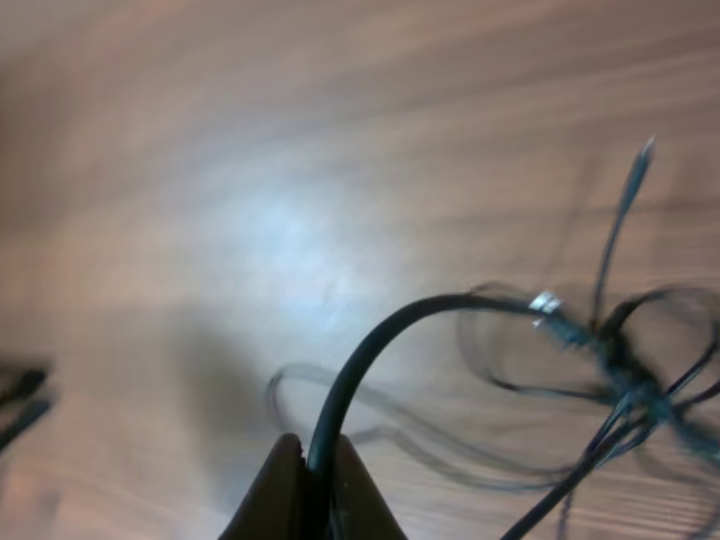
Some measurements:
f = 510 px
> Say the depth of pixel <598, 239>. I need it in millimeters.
Depth: 352 millimeters.
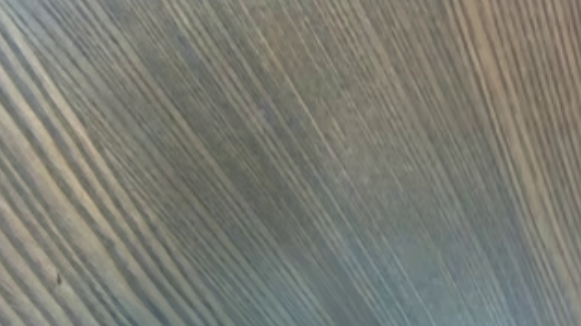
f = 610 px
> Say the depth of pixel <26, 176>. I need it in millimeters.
Depth: 192 millimeters.
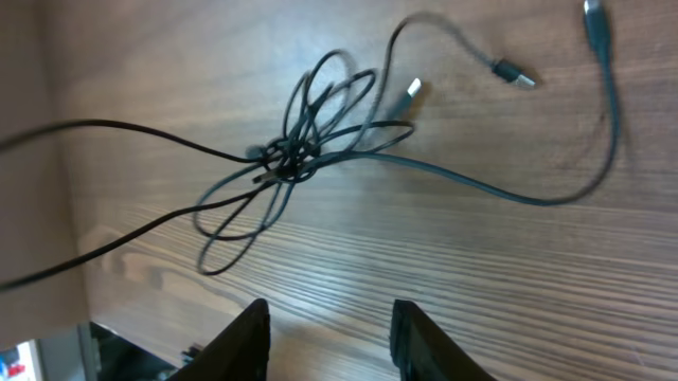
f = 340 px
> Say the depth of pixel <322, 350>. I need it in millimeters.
Depth: 401 millimeters.
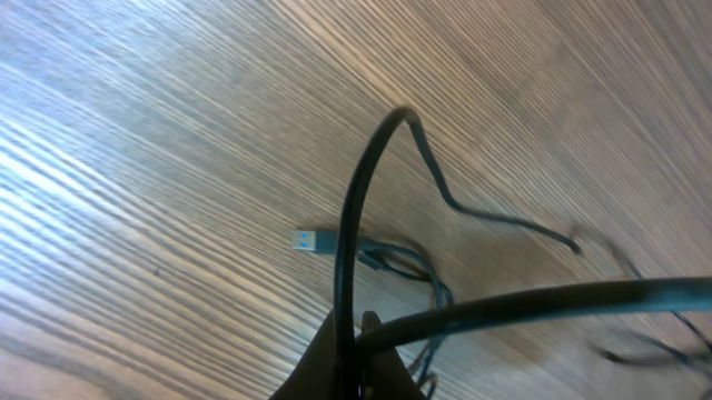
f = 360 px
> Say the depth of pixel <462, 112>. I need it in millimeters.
Depth: 220 millimeters.
